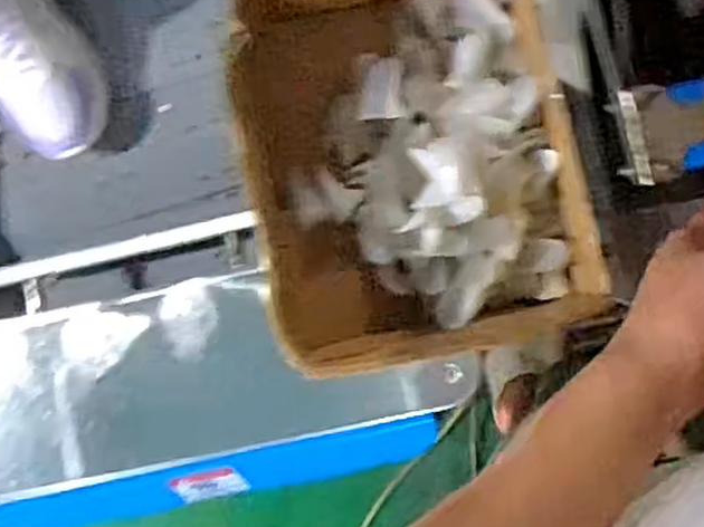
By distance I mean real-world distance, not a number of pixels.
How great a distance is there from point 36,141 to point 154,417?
291 millimetres

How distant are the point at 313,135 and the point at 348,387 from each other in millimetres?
286

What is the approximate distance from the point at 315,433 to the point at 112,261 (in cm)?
27.1

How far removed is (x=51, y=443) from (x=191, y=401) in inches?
5.36

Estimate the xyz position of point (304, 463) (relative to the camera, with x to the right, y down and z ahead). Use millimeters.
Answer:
(-45, 206, 899)

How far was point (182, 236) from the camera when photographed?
898mm

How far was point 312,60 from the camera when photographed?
664 mm

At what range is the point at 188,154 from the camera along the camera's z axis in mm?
876

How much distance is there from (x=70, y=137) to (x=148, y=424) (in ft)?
0.951

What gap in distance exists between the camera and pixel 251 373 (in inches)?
32.55

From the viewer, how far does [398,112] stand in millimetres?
662

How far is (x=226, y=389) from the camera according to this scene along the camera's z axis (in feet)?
2.743

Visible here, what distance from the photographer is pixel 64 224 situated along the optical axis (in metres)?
0.880

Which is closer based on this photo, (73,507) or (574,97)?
(574,97)

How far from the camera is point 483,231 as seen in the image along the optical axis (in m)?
0.674

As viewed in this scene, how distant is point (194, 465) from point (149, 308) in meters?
0.177

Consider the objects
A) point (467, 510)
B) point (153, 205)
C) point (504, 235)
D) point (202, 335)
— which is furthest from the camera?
point (153, 205)

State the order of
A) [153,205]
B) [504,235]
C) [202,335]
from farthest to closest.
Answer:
1. [153,205]
2. [202,335]
3. [504,235]

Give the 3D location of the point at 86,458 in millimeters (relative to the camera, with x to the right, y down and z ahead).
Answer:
(-248, 182, 850)

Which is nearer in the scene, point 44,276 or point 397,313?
point 397,313

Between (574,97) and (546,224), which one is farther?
(546,224)

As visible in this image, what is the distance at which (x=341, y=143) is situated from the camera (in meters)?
0.695

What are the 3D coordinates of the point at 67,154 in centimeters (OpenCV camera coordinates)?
(-27.5, -11.0, 84.8)
